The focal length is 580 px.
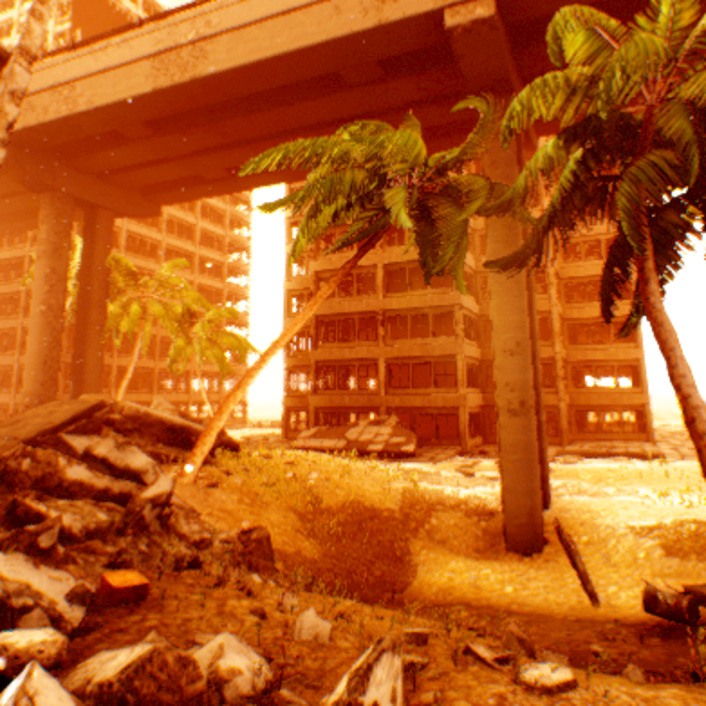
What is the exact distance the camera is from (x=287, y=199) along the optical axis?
13049mm

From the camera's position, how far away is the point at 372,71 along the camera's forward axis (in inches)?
870

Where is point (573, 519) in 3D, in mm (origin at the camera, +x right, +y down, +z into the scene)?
(7801, 5720, 21550)

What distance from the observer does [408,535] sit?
2038 centimetres

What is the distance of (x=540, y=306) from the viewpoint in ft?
124

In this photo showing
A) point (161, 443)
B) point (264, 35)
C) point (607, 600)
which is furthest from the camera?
point (264, 35)

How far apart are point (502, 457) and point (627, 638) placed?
26.4 ft

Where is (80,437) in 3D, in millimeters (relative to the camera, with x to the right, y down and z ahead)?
(-6119, 1819, 13219)

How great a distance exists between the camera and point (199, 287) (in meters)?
63.6

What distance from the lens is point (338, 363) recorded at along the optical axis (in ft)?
124

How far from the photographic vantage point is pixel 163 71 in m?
22.6

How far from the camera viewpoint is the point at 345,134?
1104 cm

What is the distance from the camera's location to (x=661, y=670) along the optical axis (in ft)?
33.8

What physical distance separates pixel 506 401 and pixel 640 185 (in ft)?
34.0

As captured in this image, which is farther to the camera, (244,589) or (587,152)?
(587,152)

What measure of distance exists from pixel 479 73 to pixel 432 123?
6.54 m

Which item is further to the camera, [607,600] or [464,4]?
[464,4]

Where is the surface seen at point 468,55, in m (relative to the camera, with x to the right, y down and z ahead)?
(4.03, -10.42, 19.01)

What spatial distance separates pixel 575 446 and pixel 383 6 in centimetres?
2722

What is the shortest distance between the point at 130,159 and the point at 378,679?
1217 inches

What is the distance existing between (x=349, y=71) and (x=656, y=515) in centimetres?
1953

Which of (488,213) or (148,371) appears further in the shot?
(148,371)

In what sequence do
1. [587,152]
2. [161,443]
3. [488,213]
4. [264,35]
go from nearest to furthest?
[587,152] < [488,213] < [161,443] < [264,35]
